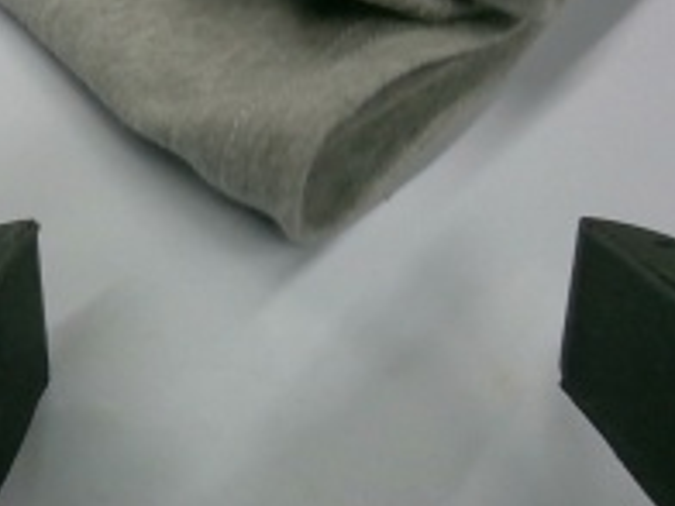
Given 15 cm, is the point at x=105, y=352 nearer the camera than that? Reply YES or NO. YES
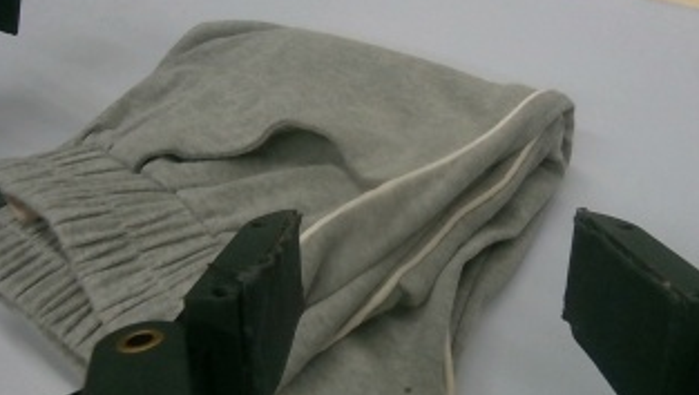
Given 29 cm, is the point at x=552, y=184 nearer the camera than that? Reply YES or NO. YES
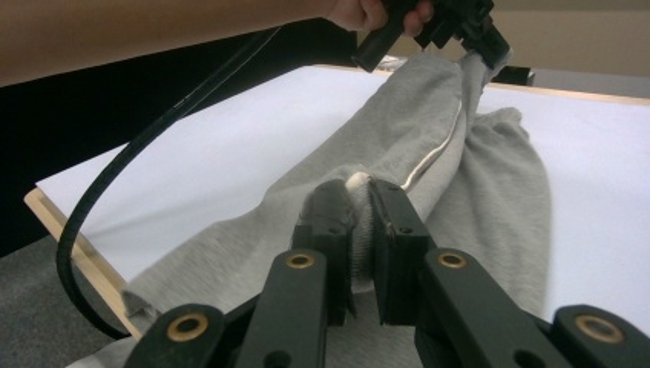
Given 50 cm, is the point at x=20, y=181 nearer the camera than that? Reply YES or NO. NO
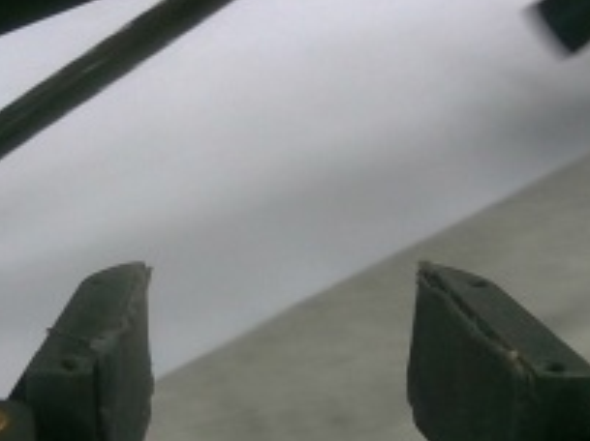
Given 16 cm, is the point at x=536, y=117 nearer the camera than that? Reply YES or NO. NO
